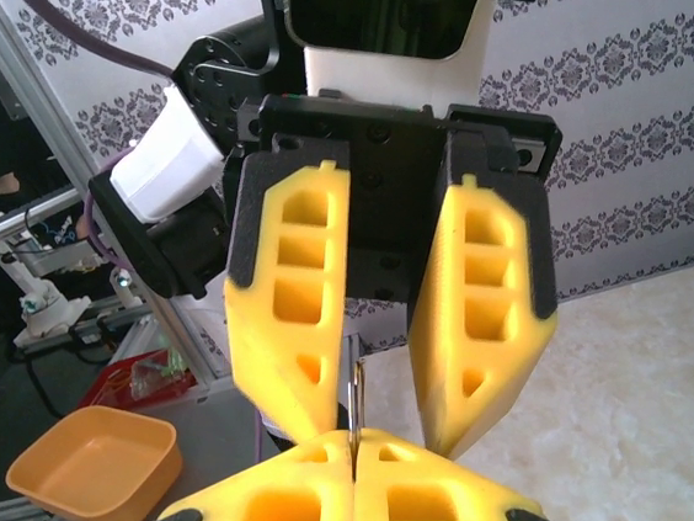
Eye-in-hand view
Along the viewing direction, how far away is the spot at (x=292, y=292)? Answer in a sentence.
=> The spot at (x=292, y=292) lies at roughly 10.9 cm from the camera.
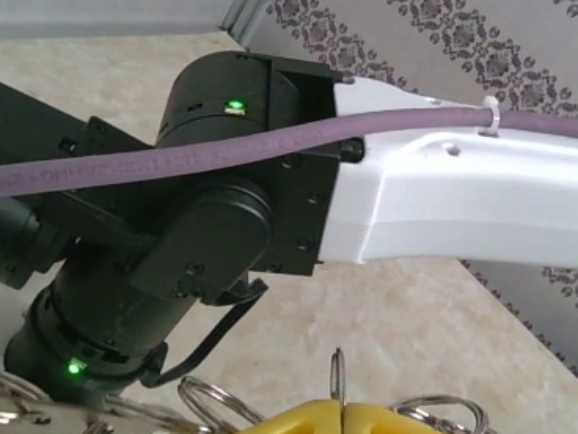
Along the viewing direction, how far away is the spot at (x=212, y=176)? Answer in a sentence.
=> The spot at (x=212, y=176) lies at roughly 20.7 cm from the camera.
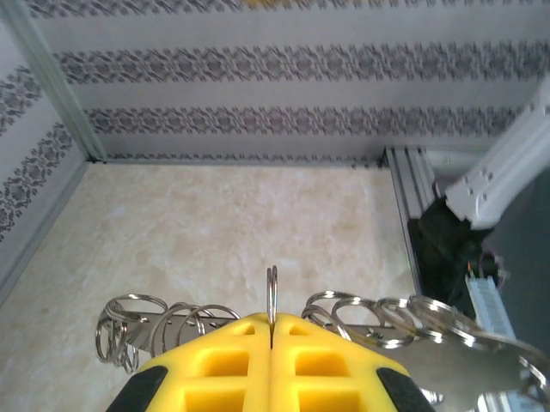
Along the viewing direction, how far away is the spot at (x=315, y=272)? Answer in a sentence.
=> The spot at (x=315, y=272) lies at roughly 58.8 cm from the camera.
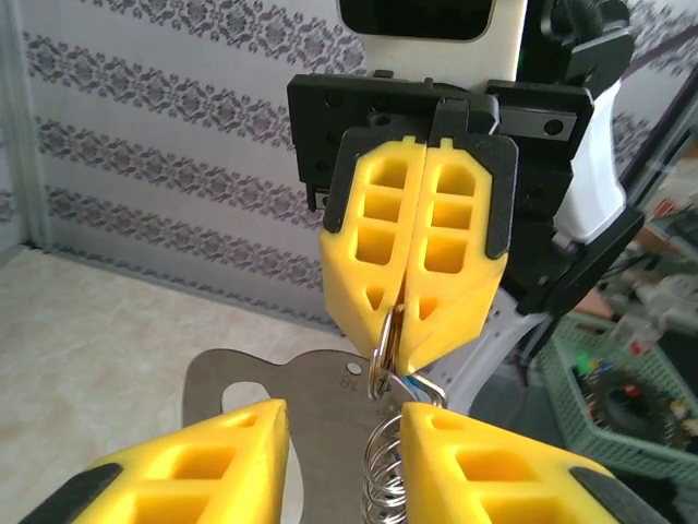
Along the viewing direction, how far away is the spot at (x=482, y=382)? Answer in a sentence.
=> The spot at (x=482, y=382) lies at roughly 49.7 cm from the camera.
